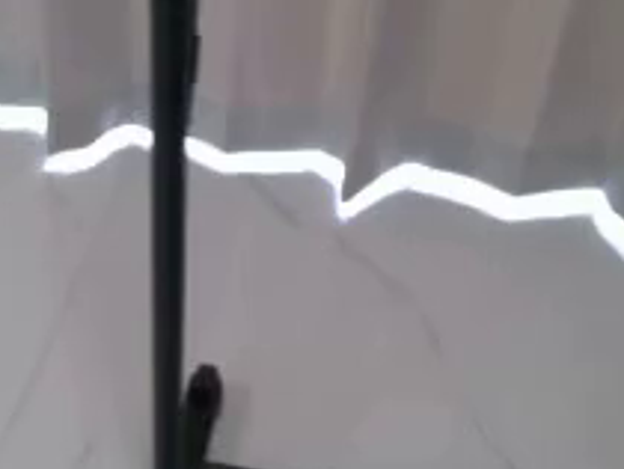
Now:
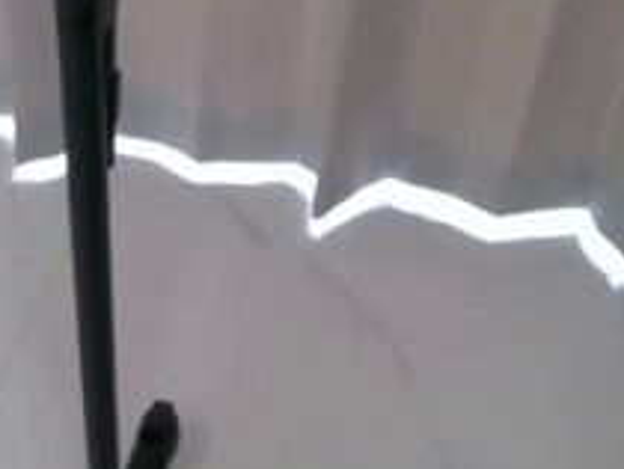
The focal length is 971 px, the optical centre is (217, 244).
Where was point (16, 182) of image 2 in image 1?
[47, 172]
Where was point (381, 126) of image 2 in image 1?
[404, 114]
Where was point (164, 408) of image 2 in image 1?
[209, 371]
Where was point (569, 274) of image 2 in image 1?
[584, 250]
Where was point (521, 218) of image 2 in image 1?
[539, 197]
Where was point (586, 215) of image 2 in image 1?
[600, 194]
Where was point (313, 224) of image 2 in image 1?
[341, 206]
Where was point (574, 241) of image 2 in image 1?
[589, 220]
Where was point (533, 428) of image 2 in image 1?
[556, 390]
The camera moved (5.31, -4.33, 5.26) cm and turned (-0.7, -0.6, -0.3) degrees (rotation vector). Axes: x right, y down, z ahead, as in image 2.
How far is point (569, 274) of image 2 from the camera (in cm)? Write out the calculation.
Same point in image 1: (584, 250)
Lens distortion: small
Without the rotation = (584, 250) rotated by (0.7, 0.6, 0.3) degrees = (596, 240)
Disparity in y = 240 - 274 = -34 px
Pixels from centre = 240 - 244 = -4 px
Depth = (focal length * move down - pixels from centre * move ahead) / disparity = (971 * (-4.33) - (-4) * 5.26) / (-34) = (-4204.43 - (-21.04)) / (-34) = -4183.39 / (-34) = 123.0 cm
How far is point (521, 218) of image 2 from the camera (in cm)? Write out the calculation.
Same point in image 1: (539, 197)
Lens distortion: small
Without the rotation = (539, 197) rotated by (0.7, 0.6, 0.3) degrees = (551, 187)
Disparity in y = 187 - 218 = -31 px
Pixels from centre = 187 - 244 = -57 px
Depth = (focal length * move down - pixels from centre * move ahead) / disparity = (971 * (-4.33) - (-57) * 5.26) / (-31) = (-4204.43 - (-299.82)) / (-31) = -3904.61 / (-31) = 126.0 cm
